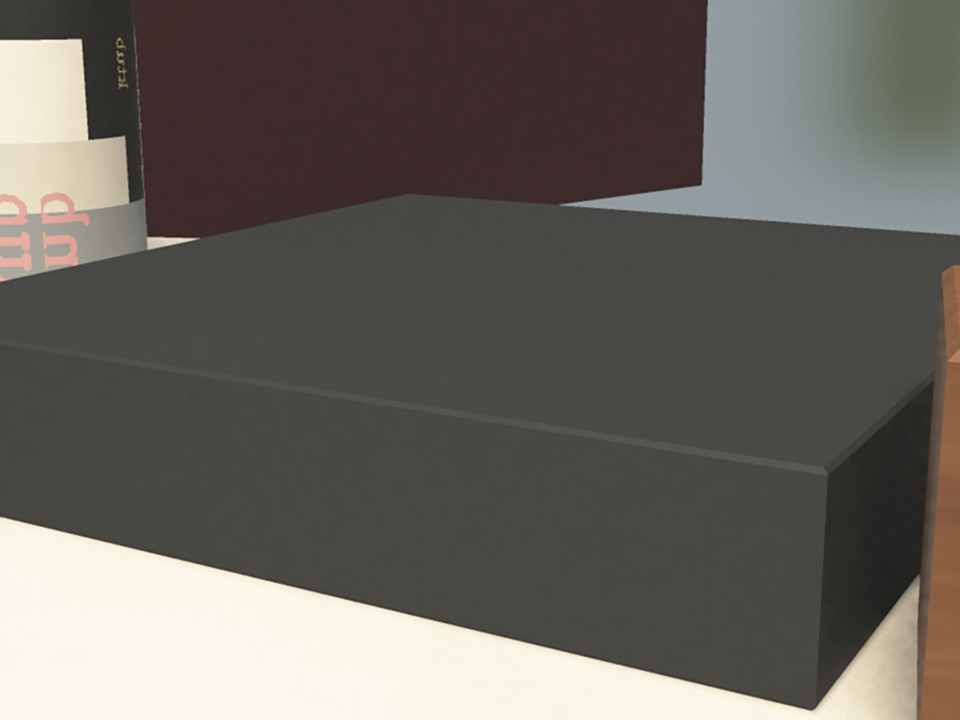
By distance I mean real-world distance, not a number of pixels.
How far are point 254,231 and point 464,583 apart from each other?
19.0 cm

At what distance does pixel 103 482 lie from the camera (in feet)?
0.885

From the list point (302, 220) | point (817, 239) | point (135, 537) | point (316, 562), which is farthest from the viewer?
point (302, 220)

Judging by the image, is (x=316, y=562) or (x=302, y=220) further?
(x=302, y=220)

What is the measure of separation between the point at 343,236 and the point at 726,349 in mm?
152

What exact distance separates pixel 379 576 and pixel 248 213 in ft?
14.623

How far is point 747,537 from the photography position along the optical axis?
8.15 inches

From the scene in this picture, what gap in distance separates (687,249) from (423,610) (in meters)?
0.159

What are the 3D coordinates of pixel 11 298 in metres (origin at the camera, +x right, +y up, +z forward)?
(-0.099, 0.013, 0.313)

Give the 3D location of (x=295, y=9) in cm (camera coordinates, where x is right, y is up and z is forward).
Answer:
(-57.2, 108.7, 459.9)

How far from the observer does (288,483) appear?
0.247 meters

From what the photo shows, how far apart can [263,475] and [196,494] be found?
0.053 ft

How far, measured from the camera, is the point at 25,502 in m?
0.282

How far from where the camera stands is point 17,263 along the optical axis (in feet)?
1.444

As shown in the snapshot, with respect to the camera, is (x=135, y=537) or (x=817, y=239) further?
(x=817, y=239)

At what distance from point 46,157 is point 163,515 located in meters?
0.204

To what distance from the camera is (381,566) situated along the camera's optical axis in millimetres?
241

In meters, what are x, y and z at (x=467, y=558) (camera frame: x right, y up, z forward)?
(-0.002, -0.031, 0.232)

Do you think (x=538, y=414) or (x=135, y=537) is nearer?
(x=538, y=414)

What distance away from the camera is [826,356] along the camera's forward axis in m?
0.261

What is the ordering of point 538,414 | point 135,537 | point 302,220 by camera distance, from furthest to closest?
point 302,220 → point 135,537 → point 538,414

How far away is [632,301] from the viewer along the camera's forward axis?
0.308 metres

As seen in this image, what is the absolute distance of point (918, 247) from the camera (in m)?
0.371
